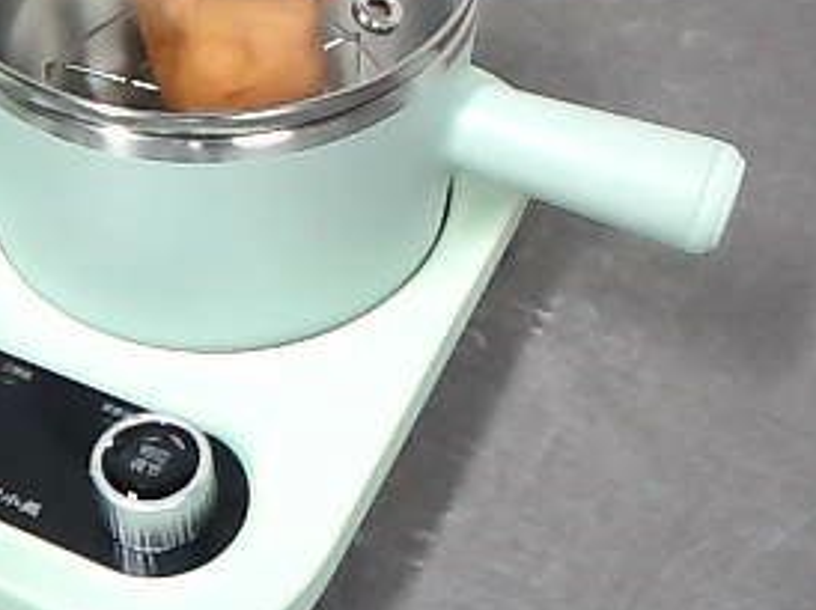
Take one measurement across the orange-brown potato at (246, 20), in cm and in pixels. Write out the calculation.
Actual span ≈ 5.0 cm
Endpoints: (141, 20), (317, 20)
Span in pixels = 317 − 141 = 176 px
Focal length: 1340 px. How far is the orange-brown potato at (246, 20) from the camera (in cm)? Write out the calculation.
Distance from the camera = focal length × actual span / span in pixels = 1340 × 5.0 / 176 = 38.1 cm
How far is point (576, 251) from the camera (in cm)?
50.6
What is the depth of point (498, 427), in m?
0.457
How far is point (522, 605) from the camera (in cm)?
41.5
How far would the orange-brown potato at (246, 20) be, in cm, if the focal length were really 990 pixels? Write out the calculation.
Distance from the camera = focal length × actual span / span in pixels = 990 × 5.0 / 176 = 28.1 cm
